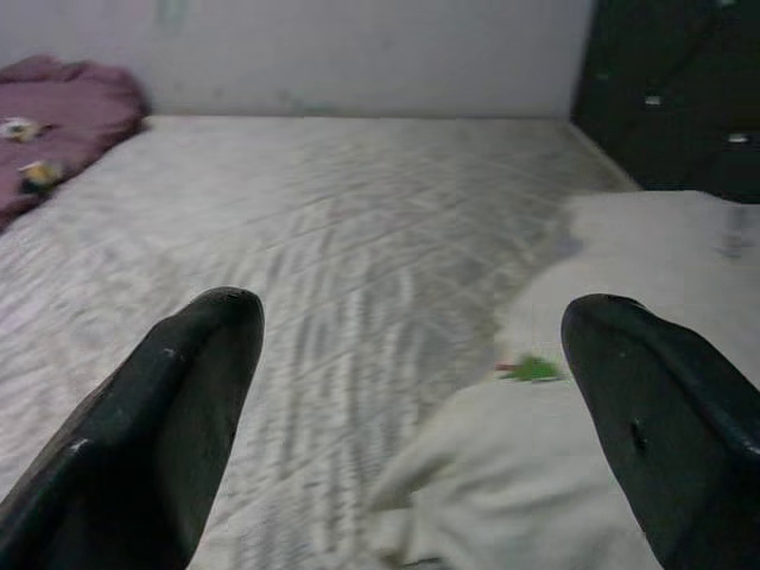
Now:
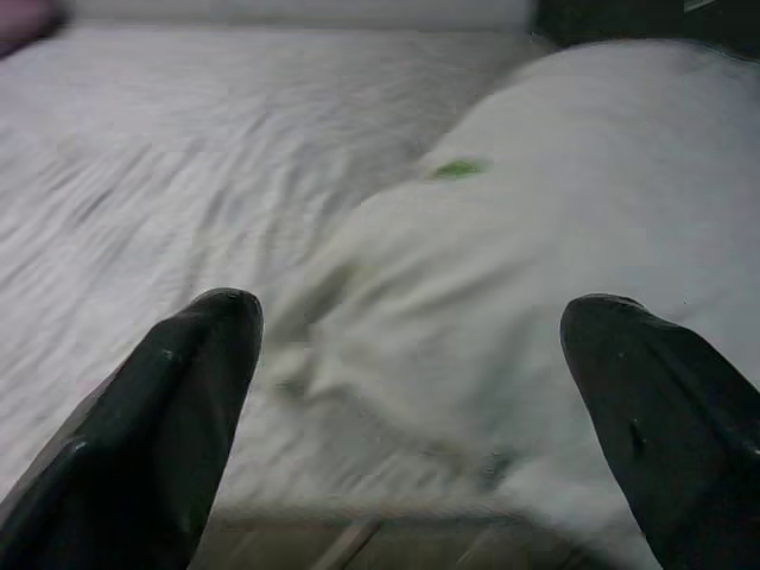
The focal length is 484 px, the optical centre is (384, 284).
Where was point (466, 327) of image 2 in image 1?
[551, 533]
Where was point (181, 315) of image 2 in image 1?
on the gripper
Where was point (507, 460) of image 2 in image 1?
out of view
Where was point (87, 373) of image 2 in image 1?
[216, 524]
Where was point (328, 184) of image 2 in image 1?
[400, 313]
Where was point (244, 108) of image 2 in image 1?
[315, 217]
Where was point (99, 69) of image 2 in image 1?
[182, 169]
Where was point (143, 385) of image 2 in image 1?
on the gripper
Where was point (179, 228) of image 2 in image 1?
[274, 363]
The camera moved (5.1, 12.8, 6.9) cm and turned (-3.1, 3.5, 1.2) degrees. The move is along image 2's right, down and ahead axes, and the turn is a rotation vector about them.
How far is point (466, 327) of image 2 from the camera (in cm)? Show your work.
Match in image 1: (551, 533)
Lens distortion: small
Corrected for the turn = (551, 533) rotated by (3.1, -3.5, -1.2) degrees = (519, 493)
Parallax in y = 493 - 327 = 166 px
Pixels from centre = 493 - 284 = 209 px
Depth = (focal length * move down - pixels from centre * move ahead) / parallax = (484 * 12.8 - 209 * 6.9) / 166 = (6195.2 - 1442.1) / 166 = 4753.1 / 166 = 28.6 cm
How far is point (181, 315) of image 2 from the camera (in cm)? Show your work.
Match in image 1: it moves with the camera, so can't triangulate
Depth ~ 7.9 cm
